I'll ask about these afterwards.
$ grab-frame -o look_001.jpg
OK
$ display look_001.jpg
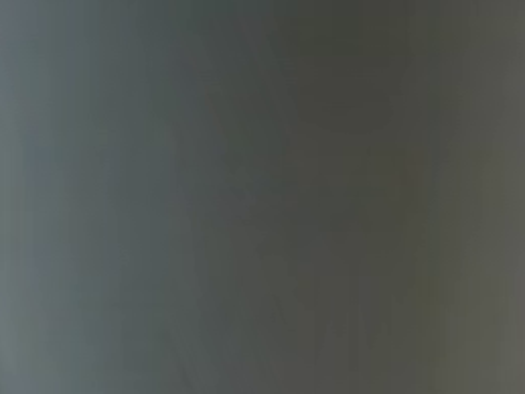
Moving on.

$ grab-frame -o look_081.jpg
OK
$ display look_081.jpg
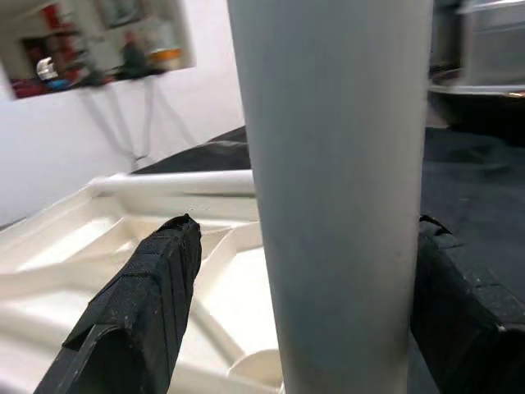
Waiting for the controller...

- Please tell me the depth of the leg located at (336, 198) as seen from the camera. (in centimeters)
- 6.3cm
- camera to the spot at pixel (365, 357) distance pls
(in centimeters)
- 7.5cm
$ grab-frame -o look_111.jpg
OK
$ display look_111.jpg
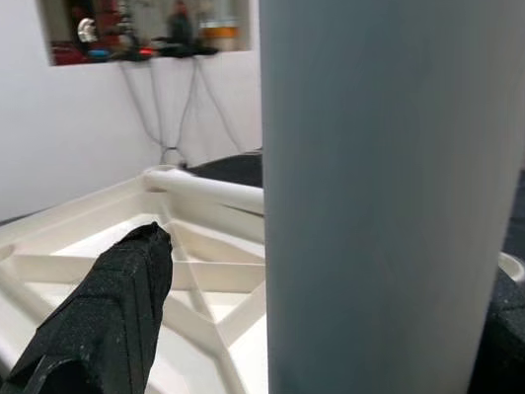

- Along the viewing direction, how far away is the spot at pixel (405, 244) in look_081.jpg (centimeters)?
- 6.8cm
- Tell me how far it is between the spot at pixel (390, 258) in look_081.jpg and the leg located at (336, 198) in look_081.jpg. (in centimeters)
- 1.7cm
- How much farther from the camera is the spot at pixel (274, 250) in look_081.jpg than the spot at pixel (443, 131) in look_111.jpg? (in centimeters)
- 2.3cm
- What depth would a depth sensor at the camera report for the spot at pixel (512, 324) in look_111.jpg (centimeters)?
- 6.4cm
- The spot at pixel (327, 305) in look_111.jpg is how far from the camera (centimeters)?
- 6.2cm
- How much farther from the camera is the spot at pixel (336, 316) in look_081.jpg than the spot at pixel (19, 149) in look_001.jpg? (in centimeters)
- 2.1cm
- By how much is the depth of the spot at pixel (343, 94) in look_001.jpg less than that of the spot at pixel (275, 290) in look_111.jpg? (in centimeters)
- 2.1cm
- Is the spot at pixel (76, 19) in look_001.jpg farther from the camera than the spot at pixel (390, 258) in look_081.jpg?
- No
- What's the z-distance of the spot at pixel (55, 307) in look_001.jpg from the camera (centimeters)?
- 5.4cm
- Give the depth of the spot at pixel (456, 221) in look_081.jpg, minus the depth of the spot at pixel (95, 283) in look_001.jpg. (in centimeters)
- 29.6cm
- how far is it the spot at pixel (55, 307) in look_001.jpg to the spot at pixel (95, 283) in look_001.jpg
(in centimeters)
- 0.4cm
